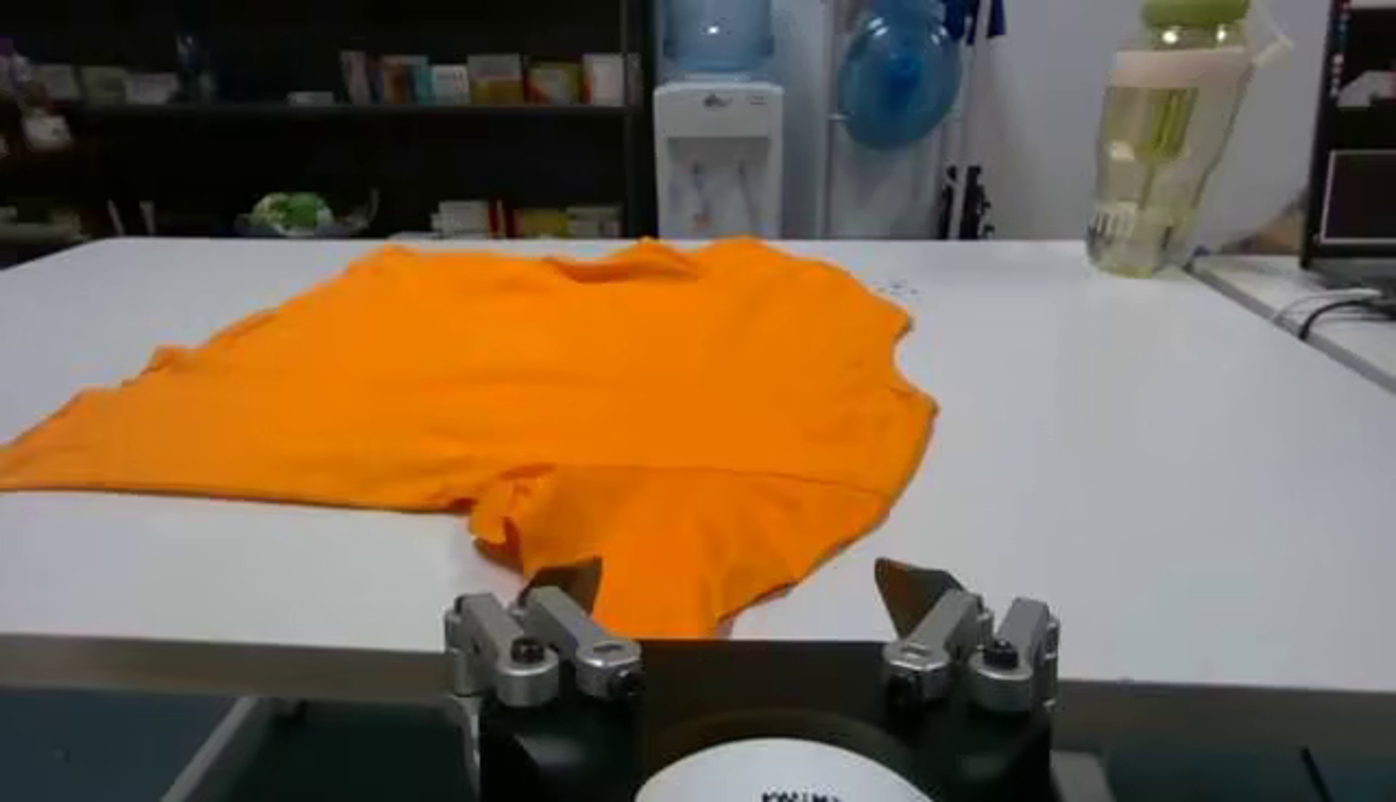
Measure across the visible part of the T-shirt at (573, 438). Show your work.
Real size ≈ 54.2 cm
Endpoints: (18, 438), (930, 438)
Size in the image = 930 − 18 = 912 px
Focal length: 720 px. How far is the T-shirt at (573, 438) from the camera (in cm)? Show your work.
Distance from the camera = focal length × real size / size in the image = 720 × 54.2 / 912 = 42.8 cm
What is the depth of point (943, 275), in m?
0.678
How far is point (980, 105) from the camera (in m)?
1.926
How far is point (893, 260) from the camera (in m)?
0.723
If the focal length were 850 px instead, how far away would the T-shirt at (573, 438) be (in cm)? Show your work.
Distance from the camera = focal length × real size / size in the image = 850 × 54.2 / 912 = 50.5 cm
